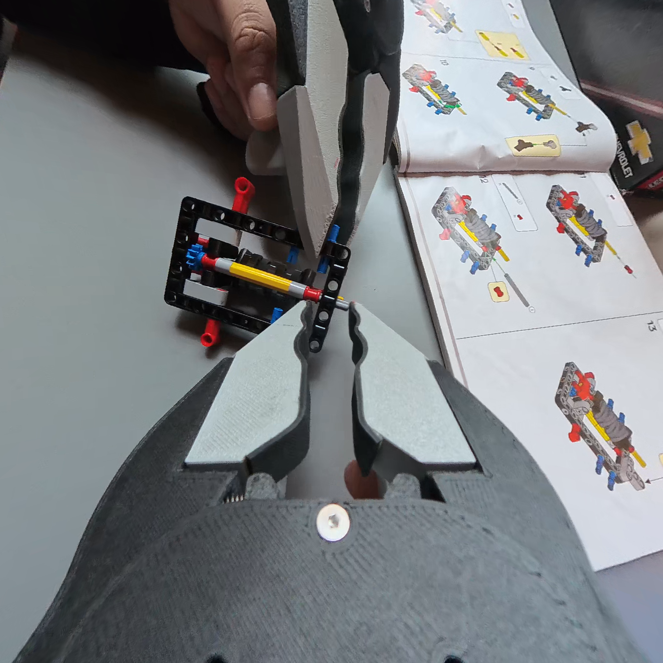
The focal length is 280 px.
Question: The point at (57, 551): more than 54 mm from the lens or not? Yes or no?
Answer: yes

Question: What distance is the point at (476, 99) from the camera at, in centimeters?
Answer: Looks like 23.4 cm.

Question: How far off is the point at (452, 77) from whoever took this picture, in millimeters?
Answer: The camera is 242 mm from the point at (452, 77).

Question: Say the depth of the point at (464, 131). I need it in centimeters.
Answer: About 21.2 cm from the camera.

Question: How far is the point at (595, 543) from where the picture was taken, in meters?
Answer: Looks like 0.151 m.

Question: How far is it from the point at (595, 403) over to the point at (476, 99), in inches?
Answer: I'd say 9.9 in.

